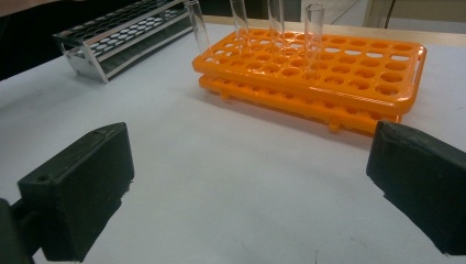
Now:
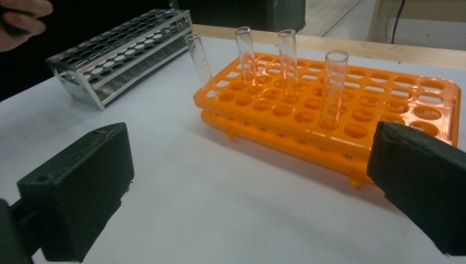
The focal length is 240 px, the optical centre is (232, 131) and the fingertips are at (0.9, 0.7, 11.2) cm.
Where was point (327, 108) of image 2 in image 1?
[310, 65]
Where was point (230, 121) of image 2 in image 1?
[225, 84]
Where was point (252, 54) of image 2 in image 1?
[246, 29]
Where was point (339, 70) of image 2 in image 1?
[315, 21]
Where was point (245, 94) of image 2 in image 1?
[239, 58]
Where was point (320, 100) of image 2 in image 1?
[304, 60]
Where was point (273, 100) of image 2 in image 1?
[263, 61]
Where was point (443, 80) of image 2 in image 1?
[413, 43]
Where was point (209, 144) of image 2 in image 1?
[206, 106]
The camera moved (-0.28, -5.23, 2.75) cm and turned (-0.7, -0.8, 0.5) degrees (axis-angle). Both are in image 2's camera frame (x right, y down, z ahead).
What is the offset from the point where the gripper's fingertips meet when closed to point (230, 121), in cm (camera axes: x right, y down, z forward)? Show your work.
In image 1: (225, 84)
Lens distortion: small
Corrected for the turn = (225, 84) rotated by (0.7, 0.8, -0.5) degrees = (228, 81)
Disparity in y = 81 - 121 = -40 px
Pixels from centre = 81 - 131 = -50 px
Depth = (focal length × move down - pixels from centre × move ahead) / disparity = (240 × (-5.23) - (-50) × 2.75) / (-40) = (-1255.2 - (-137.5)) / (-40) = -1117.7 / (-40) = 27.9 cm
Right of the camera = (x - centre x) × depth / focal length = (230 - 232) × 27.9 / 240 = -0.2 cm
Down from the camera = (y - centre y) × depth / focal length = (121 - 131) × 27.9 / 240 = -1.2 cm
From the fingertips = (right, down, depth) - fingertips = (-0.2, -1.2, 27.9) - (0.9, 0.7, 11.2) = (-1.1, -1.9, 16.7) cm
Is that point where the fingertips would close? no
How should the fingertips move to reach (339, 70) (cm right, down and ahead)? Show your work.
In image 1: (315, 21)
Lens distortion: small
Corrected for the turn = (315, 21) rotated by (0.7, 0.8, -0.5) degrees = (318, 16)
Disparity in y = 16 - 70 = -54 px
Pixels from centre = 16 - 131 = -115 px
Depth = (focal length × move down - pixels from centre × move ahead) / disparity = (240 × (-5.23) - (-115) × 2.75) / (-54) = (-1255.2 - (-316.25)) / (-54) = -938.95 / (-54) = 17.4 cm
Right of the camera = (x - centre x) × depth / focal length = (339 - 232) × 17.4 / 240 = 7.8 cm
Down from the camera = (y - centre y) × depth / focal length = (70 - 131) × 17.4 / 240 = -4.4 cm
From the fingertips = (right, down, depth) - fingertips = (7.8, -4.4, 17.4) - (0.9, 0.7, 11.2) = (6.9, -5.1, 6.2) cm
Is that point where the fingertips would close? no
